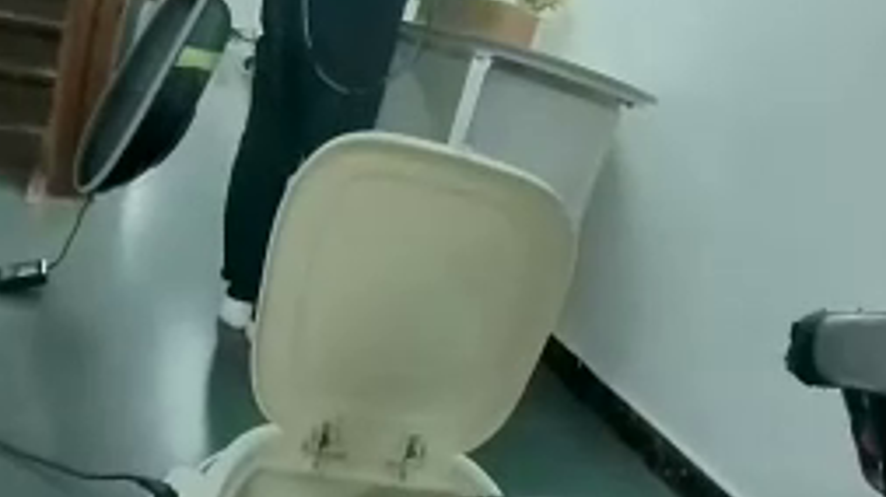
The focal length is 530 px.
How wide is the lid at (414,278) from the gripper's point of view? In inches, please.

My estimate is 7.7 in.

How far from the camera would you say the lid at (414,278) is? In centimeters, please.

It's roughly 33.8 cm from the lens.

